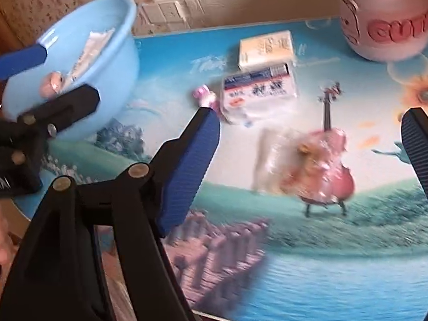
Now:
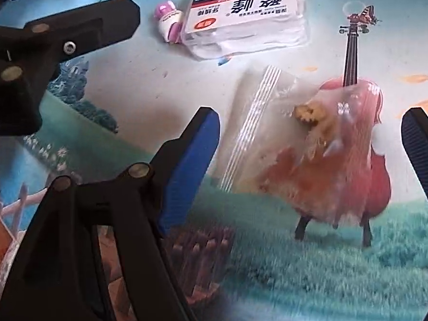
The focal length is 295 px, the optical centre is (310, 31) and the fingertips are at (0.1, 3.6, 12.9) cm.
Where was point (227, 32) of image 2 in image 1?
[252, 107]
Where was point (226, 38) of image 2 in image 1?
[251, 110]
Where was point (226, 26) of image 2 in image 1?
[251, 103]
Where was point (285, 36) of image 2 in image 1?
[286, 107]
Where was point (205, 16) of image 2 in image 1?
[235, 97]
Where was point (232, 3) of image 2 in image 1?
[251, 88]
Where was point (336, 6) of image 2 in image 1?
[316, 84]
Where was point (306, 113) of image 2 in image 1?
[303, 148]
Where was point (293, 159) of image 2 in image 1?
[299, 173]
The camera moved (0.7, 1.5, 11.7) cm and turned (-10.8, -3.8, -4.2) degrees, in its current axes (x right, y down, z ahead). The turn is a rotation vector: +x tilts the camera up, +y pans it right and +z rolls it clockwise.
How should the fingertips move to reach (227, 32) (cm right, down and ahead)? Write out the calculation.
In image 1: (252, 107)
Lens distortion: small
Corrected for the turn = (252, 107) rotated by (10.8, 3.8, 4.2) degrees = (270, 46)
Parallax in x = 270 - 227 = 43 px
Pixels from centre = 270 - 310 = -40 px
Depth = (focal length * move right - pixels from centre * move ahead) / parallax = (295 * 0.7 - (-40) * 11.7) / 43 = (206.5 - (-468)) / 43 = 674.5 / 43 = 15.7 cm
Right of the camera = (x - centre x) * depth / focal length = (227 - 310) * 15.7 / 295 = -4.4 cm
Down from the camera = (y - centre y) * depth / focal length = (32 - 31) * 15.7 / 295 = 0.1 cm
Offset = (right, down, depth) - fingertips = (-4.4, 0.1, 15.7) - (0.1, 3.6, 12.9) = (-4.5, -3.5, 2.8) cm
Between the fingers? no
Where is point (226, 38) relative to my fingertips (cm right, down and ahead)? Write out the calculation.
In image 1: (251, 110)
Lens distortion: small
Corrected for the turn = (251, 110) rotated by (10.8, 3.8, 4.2) degrees = (269, 49)
Parallax in x = 269 - 226 = 43 px
Pixels from centre = 269 - 310 = -41 px
Depth = (focal length * move right - pixels from centre * move ahead) / parallax = (295 * 0.7 - (-41) * 11.7) / 43 = (206.5 - (-479.7)) / 43 = 686.2 / 43 = 16.0 cm
Right of the camera = (x - centre x) * depth / focal length = (226 - 310) * 16.0 / 295 = -4.6 cm
Down from the camera = (y - centre y) * depth / focal length = (38 - 31) * 16.0 / 295 = 0.4 cm
Offset = (right, down, depth) - fingertips = (-4.6, 0.4, 16.0) - (0.1, 3.6, 12.9) = (-4.7, -3.2, 3.1) cm
Between the fingers? no
